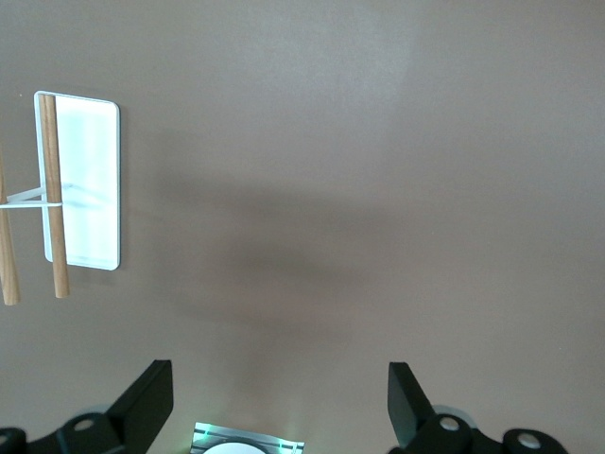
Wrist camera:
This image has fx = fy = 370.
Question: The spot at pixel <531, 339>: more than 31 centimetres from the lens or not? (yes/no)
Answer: yes

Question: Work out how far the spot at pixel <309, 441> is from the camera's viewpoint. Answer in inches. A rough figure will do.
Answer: 26 inches

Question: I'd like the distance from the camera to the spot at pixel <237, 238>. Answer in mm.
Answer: 534 millimetres

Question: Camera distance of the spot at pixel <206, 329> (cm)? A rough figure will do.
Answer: 58 centimetres

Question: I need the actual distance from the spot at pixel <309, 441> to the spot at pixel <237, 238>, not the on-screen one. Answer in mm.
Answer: 399 millimetres

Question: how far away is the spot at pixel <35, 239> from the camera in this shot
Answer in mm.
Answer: 537 millimetres

